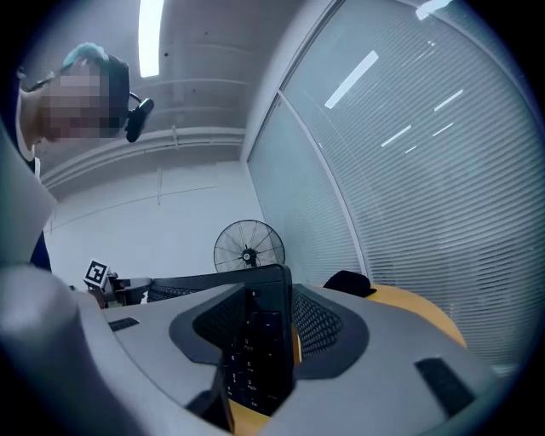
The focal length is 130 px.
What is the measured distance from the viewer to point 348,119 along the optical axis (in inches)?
20.76

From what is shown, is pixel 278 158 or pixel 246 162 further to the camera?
pixel 246 162

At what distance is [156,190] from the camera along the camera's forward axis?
4.614 ft

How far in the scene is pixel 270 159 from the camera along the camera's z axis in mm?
1279

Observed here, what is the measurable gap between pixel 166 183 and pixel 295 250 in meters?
1.920

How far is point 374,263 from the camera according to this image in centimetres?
56.8

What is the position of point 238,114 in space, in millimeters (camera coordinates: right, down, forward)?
(-548, -1737, 1760)

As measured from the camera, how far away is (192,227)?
147.1 cm

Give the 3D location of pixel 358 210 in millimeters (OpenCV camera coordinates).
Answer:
(465, -45, 620)

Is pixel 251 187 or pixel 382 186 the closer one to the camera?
pixel 382 186

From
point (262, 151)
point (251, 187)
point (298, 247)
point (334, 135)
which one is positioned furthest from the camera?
point (251, 187)

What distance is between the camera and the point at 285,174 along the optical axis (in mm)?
1112

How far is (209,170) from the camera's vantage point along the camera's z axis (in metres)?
1.828

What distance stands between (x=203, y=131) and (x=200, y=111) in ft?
2.014

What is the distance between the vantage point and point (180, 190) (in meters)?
1.557

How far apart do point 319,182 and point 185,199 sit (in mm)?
1658

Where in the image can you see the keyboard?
[255, 348]

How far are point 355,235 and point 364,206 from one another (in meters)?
0.168
